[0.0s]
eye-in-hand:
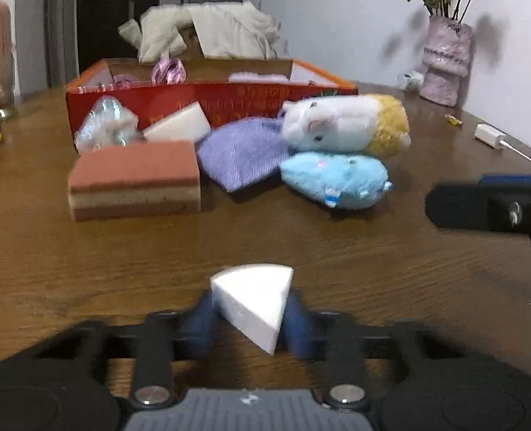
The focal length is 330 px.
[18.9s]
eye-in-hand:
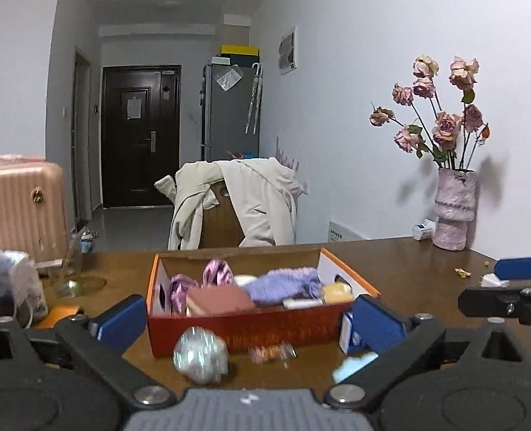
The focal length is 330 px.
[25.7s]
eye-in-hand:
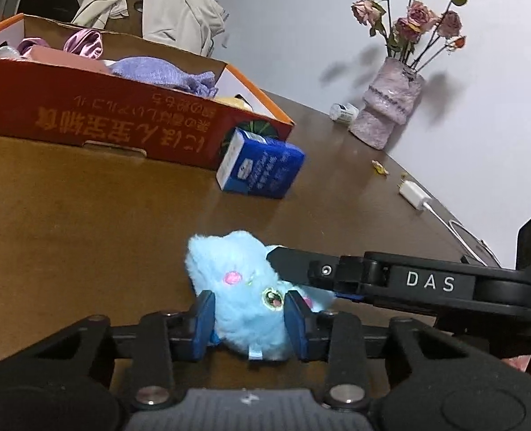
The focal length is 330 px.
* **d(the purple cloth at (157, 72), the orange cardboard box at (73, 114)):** 11.7 cm
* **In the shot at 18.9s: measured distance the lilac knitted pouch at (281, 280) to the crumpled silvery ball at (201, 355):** 20.5 cm
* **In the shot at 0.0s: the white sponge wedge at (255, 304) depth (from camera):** 14.5 cm
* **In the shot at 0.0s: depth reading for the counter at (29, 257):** 18.3 cm
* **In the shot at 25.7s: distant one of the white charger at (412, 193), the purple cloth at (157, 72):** the white charger
